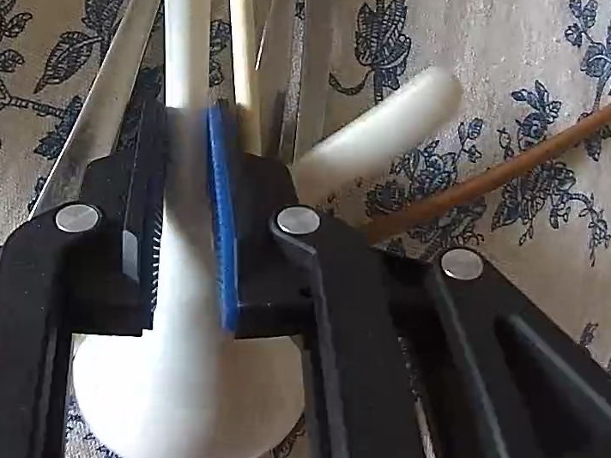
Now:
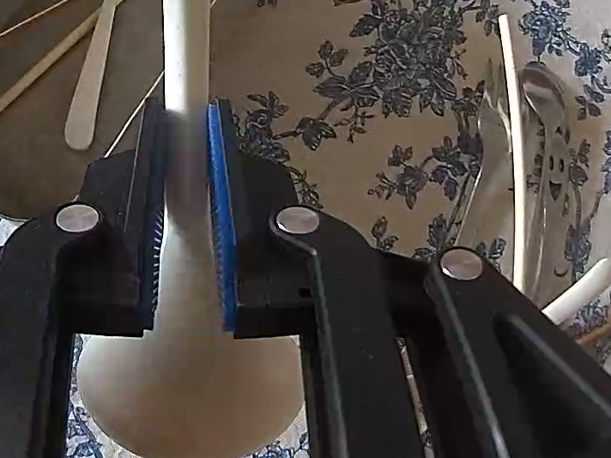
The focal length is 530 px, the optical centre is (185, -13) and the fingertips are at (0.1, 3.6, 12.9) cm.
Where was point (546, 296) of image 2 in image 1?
[319, 124]
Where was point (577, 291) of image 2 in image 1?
[387, 121]
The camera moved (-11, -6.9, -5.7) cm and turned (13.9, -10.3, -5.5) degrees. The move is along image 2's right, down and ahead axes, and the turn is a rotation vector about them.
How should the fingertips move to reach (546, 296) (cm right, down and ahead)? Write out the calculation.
Match in image 1: (319, 124)
Lens distortion: too large to triangulate
Depth by eye ≈ 16.5 cm
Right of the camera ≈ 16.2 cm
Down from the camera ≈ 13.9 cm
From the fingertips = (right, down, depth) − fingertips = (16.2, 13.9, 16.5) − (0.1, 3.6, 12.9) = (16.1, 10.3, 3.6) cm
If I closed now, would that point be between the fingertips? no
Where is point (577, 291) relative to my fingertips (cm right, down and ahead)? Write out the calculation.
Match in image 1: (387, 121)
Lens distortion: too large to triangulate
Depth by eye ≈ 15.3 cm
Right of the camera ≈ 17.0 cm
Down from the camera ≈ 13.2 cm
From the fingertips = (right, down, depth) − fingertips = (17.0, 13.2, 15.3) − (0.1, 3.6, 12.9) = (16.9, 9.6, 2.4) cm
If I closed now, would that point be between the fingertips? no
